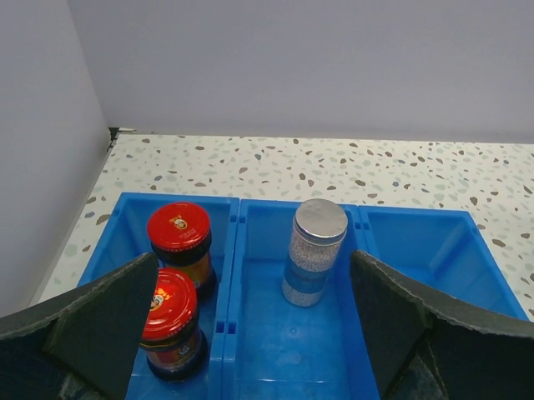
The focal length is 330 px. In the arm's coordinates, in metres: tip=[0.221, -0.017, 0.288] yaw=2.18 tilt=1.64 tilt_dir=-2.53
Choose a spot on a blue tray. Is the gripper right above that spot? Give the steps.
Blue tray: at (125, 241)
Spot straight below the gripper: below the image
Gap right in the image ≈ -0.162 m
Gap up in the image ≈ 0.172 m
Image right, in the arm's axes = (cos(yaw), sin(yaw)) = (cos(2.18), sin(2.18)) = (-0.572, 0.820)
Image up, in the arm's axes = (-sin(yaw), cos(yaw)) = (-0.820, -0.572)
Move = gap right × image right + gap up × image up = -0.162 × (-0.572, 0.820) + 0.172 × (-0.820, -0.572) = (-0.048, -0.231) m
Goal = tip + move = (0.221, -0.017) + (-0.048, -0.231) = (0.173, -0.248) m
Distance to move = √((-0.048)² + (-0.231)²) = 0.236 m
Lined up (within 0.02 m)? 0.236 ≥ 0.02, so no
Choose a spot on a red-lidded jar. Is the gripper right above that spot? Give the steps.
Red-lidded jar: at (173, 339)
Spot straight below the gripper: below the image
Gap right in the image ≈ -0.067 m
Gap up in the image ≈ 0.030 m
Image right, in the arm's axes = (cos(yaw), sin(yaw)) = (cos(2.18), sin(2.18)) = (-0.572, 0.820)
Image up, in the arm's axes = (-sin(yaw), cos(yaw)) = (-0.820, -0.572)
Move = gap right × image right + gap up × image up = -0.067 × (-0.572, 0.820) + 0.030 × (-0.820, -0.572) = (0.014, -0.072) m
Goal = tip + move = (0.221, -0.017) + (0.014, -0.072) = (0.235, -0.089) m
Distance to move = √(0.014² + (-0.072)²) = 0.073 m
Lined up (within 0.02 m)? 0.073 ≥ 0.02, so no
